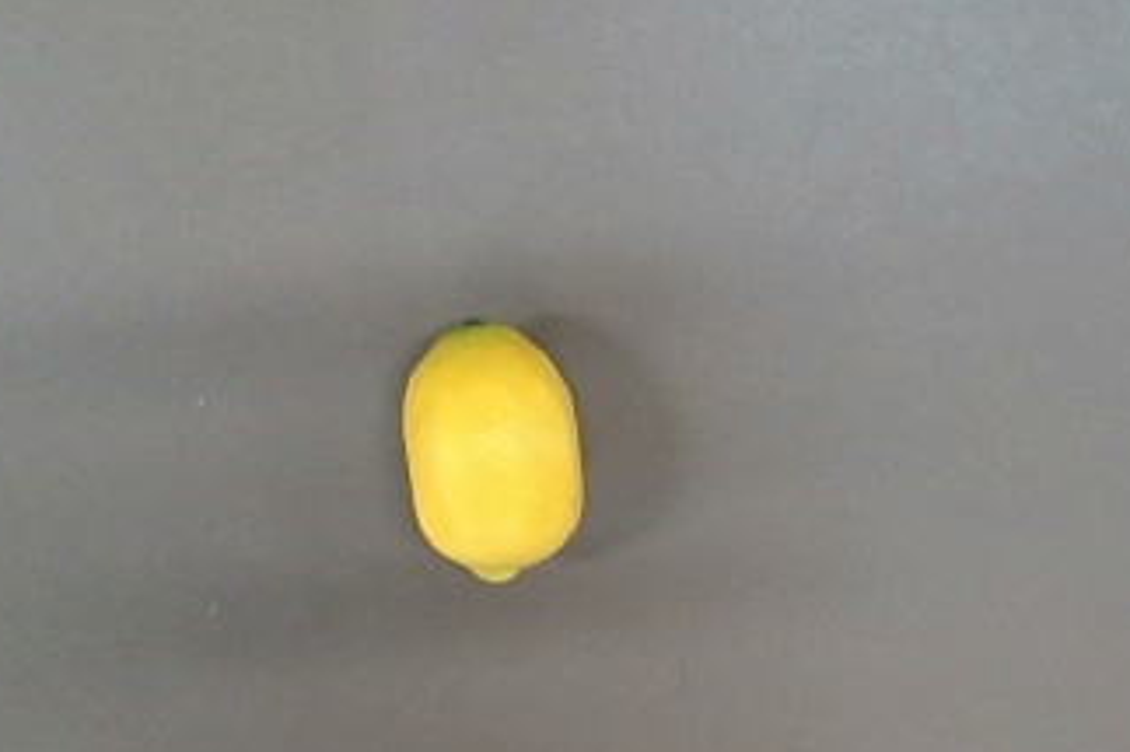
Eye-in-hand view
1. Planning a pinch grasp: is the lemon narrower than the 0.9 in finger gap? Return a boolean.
False
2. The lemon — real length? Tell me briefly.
3.5 in.
